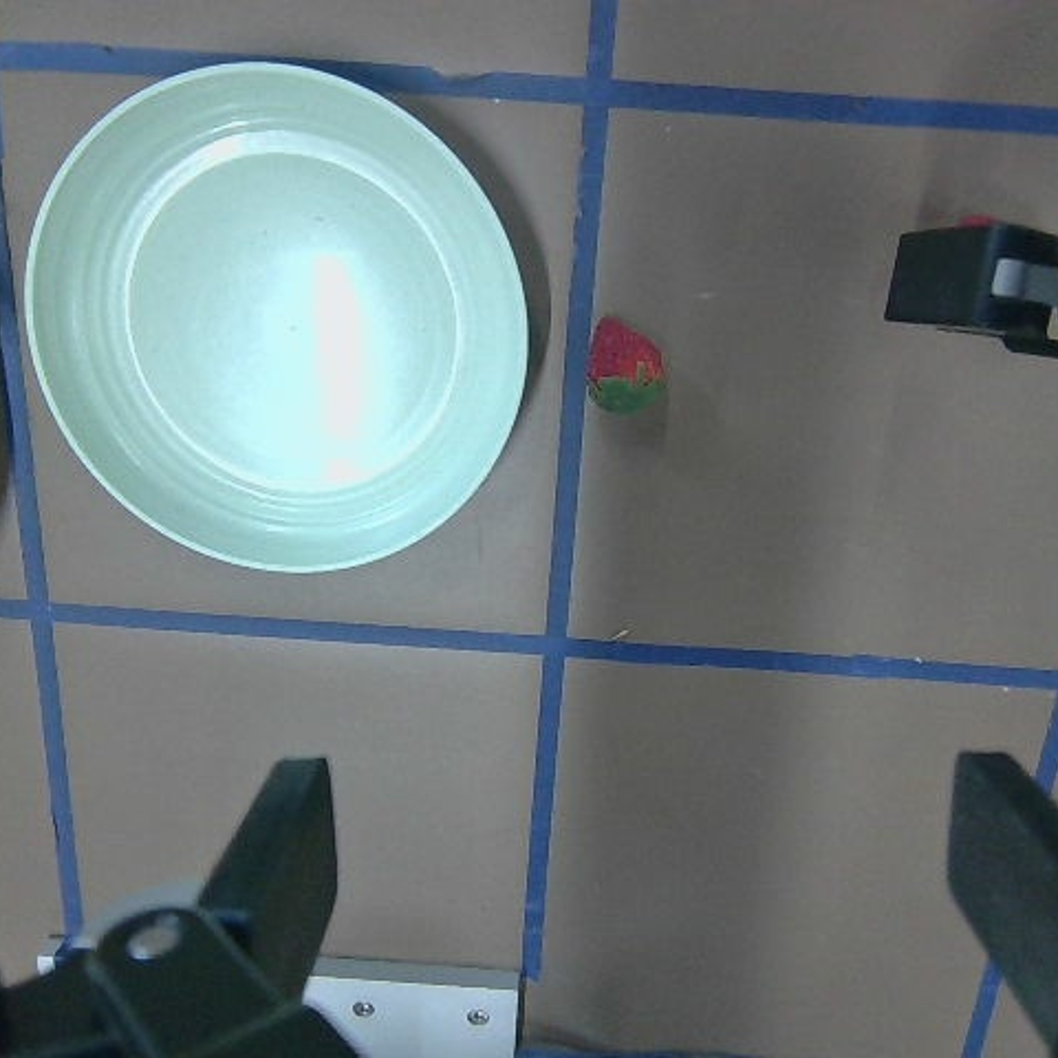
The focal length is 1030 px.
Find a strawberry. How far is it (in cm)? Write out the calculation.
Pixel: (624, 362)
Endpoints: (627, 327), (627, 411)
Apparent size = 411 - 327 = 84 px
True size ≈ 3.4 cm
Depth = focal length · true size / apparent size = 1030 · 3.4 / 84 = 41.7 cm
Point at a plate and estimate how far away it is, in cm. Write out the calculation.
Pixel: (276, 292)
Endpoints: (275, 65), (275, 569)
Apparent size = 569 - 65 = 504 px
True size ≈ 19.7 cm
Depth = focal length · true size / apparent size = 1030 · 19.7 / 504 = 40.3 cm
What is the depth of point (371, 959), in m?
0.536
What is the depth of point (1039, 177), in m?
0.398
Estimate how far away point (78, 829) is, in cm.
51.3
